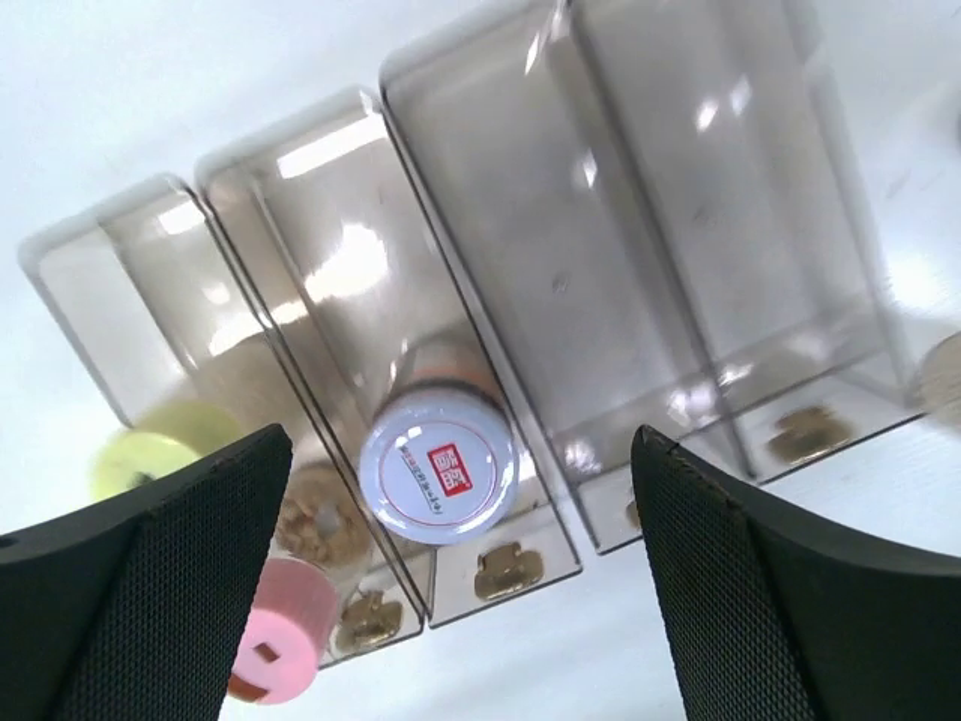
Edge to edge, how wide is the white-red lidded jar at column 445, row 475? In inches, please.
2.4 in

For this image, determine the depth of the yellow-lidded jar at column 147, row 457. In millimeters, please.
210 mm

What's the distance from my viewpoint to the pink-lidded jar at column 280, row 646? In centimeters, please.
23.1 cm

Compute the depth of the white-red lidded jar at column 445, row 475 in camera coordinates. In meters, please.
0.228 m

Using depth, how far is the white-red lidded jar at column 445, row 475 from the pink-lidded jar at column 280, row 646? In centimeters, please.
9.5 cm

